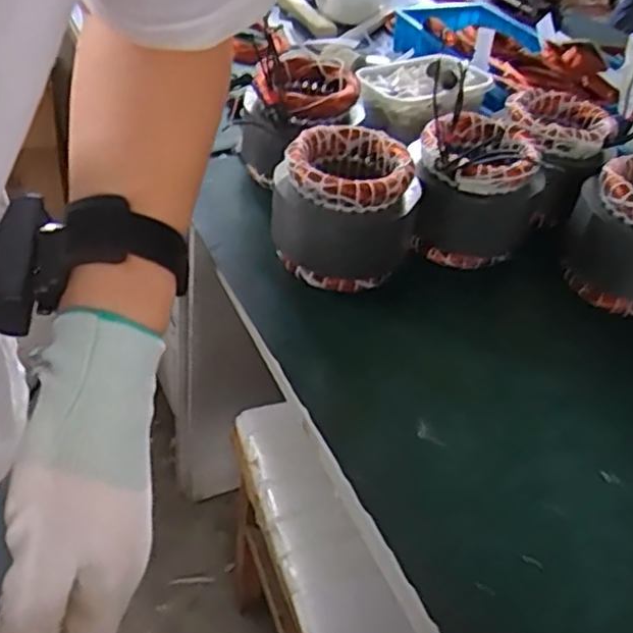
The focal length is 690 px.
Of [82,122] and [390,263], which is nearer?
[82,122]

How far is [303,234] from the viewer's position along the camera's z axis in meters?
0.703

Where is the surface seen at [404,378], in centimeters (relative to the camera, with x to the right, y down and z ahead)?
(8.3, 5.8, 66.5)

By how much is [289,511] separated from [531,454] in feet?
1.113

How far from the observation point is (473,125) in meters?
0.805

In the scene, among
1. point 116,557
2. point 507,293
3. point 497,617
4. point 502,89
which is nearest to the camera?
point 116,557

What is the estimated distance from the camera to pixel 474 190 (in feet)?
2.342

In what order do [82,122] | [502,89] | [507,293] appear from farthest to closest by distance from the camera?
1. [502,89]
2. [507,293]
3. [82,122]

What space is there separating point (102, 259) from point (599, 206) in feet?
1.915

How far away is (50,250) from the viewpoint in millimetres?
326

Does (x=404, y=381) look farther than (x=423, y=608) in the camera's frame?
Yes

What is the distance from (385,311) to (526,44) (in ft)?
2.128

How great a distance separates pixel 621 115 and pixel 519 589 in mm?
630

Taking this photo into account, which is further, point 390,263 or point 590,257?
point 590,257

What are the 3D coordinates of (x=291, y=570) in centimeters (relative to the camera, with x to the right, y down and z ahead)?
(-3.0, 29.1, 82.1)

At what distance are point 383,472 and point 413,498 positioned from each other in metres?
0.032

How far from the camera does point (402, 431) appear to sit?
2.069 feet

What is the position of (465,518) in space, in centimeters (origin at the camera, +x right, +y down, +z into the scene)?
(11.6, 15.7, 56.4)

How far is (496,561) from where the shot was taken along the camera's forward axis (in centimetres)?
54.2

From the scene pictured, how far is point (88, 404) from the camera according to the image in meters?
0.290

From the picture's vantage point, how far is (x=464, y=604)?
0.516m

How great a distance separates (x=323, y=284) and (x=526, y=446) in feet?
0.855

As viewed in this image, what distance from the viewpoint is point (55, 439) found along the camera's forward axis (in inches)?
11.04
